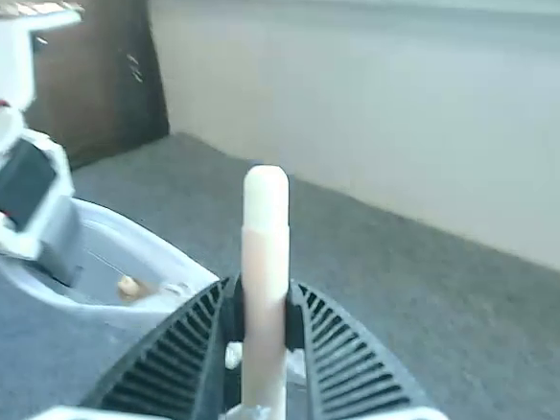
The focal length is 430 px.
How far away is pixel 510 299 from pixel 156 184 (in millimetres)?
472

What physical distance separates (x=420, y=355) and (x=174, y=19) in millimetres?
579

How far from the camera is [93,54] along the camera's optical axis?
0.630 metres

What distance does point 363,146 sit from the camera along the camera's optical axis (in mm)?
534

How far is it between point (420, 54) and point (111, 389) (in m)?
0.434

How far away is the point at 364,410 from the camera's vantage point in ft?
0.266

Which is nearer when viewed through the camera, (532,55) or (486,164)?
(532,55)

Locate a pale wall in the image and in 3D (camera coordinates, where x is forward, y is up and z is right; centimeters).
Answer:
[404,120], at (47.9, 10.0, 13.9)

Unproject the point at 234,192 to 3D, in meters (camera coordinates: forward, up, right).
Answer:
(0.605, 0.025, -0.064)

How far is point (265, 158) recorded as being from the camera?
0.669m

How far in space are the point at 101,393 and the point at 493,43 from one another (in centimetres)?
41.8

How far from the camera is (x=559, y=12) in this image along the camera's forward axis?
1.085ft

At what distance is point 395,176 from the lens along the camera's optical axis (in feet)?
1.714

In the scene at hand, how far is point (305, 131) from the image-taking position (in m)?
0.589

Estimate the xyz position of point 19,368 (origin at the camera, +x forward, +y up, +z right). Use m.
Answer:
(0.361, -0.130, -0.213)

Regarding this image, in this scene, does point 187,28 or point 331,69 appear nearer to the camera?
point 331,69

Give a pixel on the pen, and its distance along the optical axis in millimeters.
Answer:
(266, 234), 122 millimeters

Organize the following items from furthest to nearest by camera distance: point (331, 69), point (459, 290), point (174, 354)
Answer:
1. point (331, 69)
2. point (459, 290)
3. point (174, 354)

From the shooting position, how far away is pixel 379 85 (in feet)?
1.577
